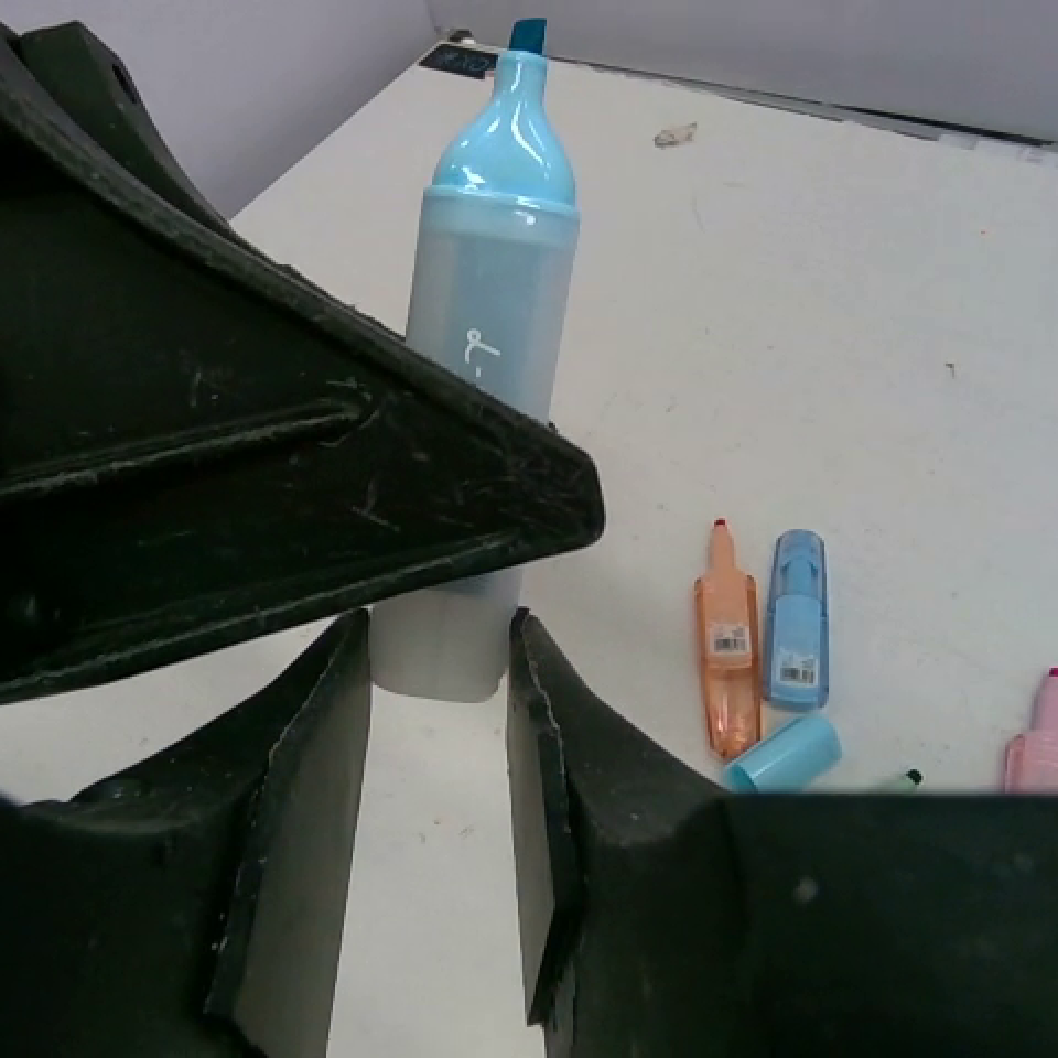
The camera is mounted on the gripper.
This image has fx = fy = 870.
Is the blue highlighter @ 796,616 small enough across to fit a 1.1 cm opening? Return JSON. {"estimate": false}
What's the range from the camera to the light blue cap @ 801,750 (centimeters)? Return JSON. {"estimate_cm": 33.2}
